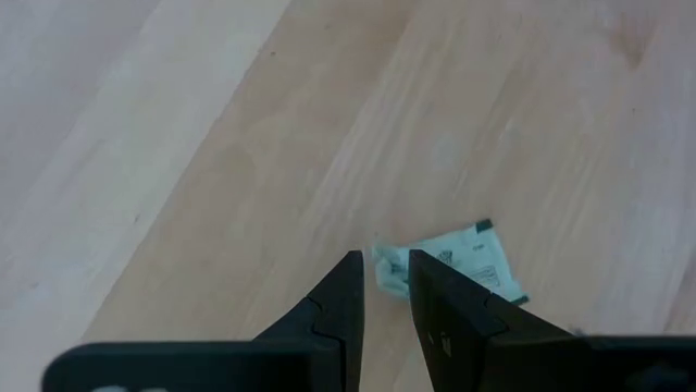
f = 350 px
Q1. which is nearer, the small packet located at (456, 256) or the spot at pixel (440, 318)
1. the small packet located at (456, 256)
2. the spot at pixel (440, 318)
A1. 2

